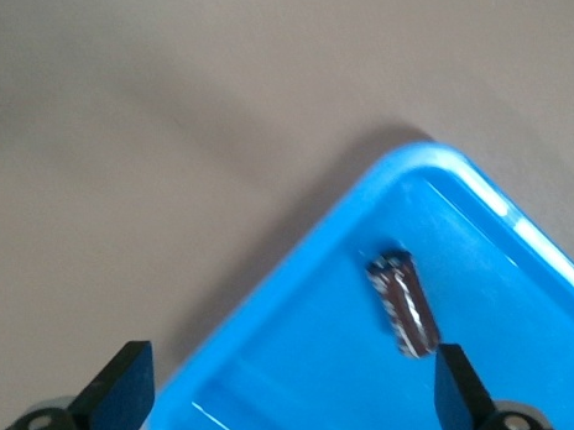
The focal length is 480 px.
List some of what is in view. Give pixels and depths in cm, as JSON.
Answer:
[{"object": "capacitor", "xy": [401, 303], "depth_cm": 28.2}]

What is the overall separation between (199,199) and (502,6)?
0.21 meters

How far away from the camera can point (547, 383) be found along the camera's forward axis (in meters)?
0.33

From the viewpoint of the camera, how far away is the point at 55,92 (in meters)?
0.28

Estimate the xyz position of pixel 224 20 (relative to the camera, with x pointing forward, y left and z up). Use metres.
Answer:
(0.266, 0.035, 0.110)

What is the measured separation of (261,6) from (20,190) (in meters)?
0.18

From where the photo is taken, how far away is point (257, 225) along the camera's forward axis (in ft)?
0.98

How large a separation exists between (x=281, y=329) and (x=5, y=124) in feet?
0.68

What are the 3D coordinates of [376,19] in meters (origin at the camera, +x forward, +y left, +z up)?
(0.263, -0.051, 0.111)

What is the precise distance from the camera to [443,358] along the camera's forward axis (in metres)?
0.14

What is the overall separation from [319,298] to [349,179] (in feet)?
0.26

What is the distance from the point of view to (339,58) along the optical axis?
10.63 inches

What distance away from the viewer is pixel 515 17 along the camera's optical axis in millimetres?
260

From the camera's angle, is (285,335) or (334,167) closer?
(334,167)

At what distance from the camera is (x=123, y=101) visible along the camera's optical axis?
0.923ft

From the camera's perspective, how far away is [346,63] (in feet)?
0.89

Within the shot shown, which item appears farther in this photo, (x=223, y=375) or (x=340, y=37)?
(x=223, y=375)

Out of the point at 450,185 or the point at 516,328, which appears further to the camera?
the point at 516,328
